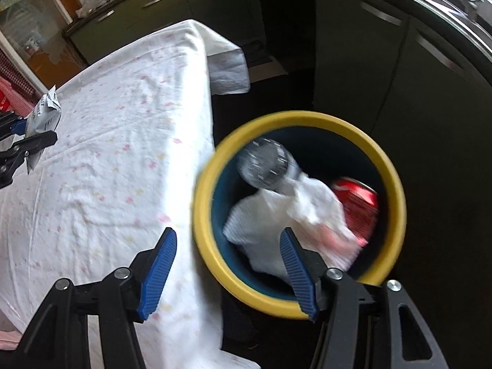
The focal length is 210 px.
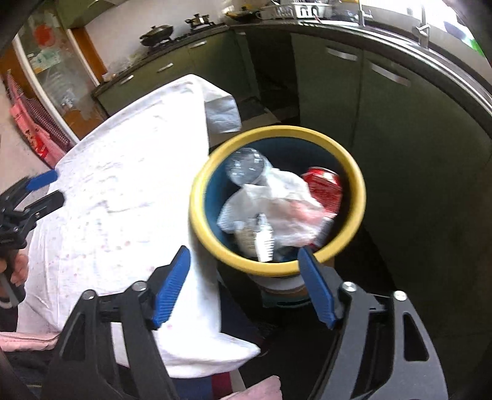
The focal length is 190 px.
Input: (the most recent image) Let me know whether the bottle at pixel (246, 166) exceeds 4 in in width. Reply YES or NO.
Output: NO
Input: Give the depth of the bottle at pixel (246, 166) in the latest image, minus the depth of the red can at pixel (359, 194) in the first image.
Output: 3.3 in
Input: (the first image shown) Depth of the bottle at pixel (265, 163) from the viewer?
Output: ~9.6 in
